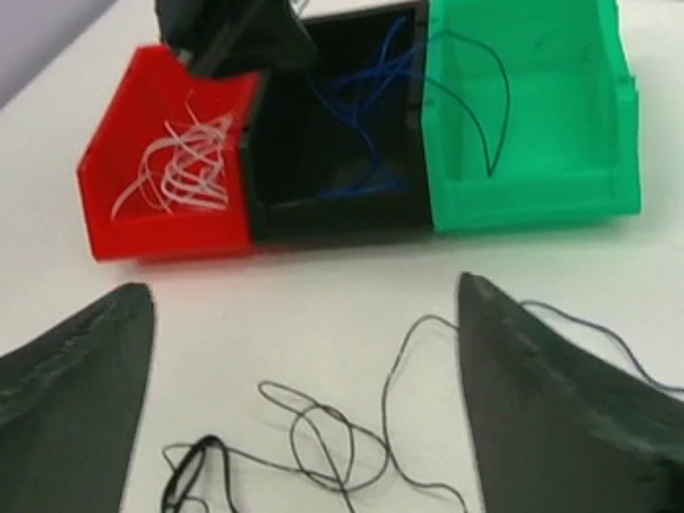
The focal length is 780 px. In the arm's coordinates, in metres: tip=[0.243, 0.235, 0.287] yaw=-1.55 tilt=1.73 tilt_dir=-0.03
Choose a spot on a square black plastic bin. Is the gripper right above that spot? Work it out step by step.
Square black plastic bin: at (350, 203)
Going straight down, the gripper lands: below the picture
Gap right in the picture ≈ -0.043 m
Gap up in the picture ≈ 0.264 m
Picture right, in the arm's axes = (cos(yaw), sin(yaw)) = (cos(-1.55), sin(-1.55)) = (0.021, -1.000)
Picture up, in the arm's axes = (-sin(yaw), cos(yaw)) = (1.000, 0.021)
Move = gap right × picture right + gap up × picture up = -0.043 × (0.021, -1.000) + 0.264 × (1.000, 0.021) = (0.263, 0.049) m
Target = tip + move = (0.243, 0.235) + (0.263, 0.049) = (0.506, 0.284) m
Distance to move = √(0.263² + 0.049²) = 0.268 m
Lined up (within 0.02 m)? 0.268 ≥ 0.02, so no
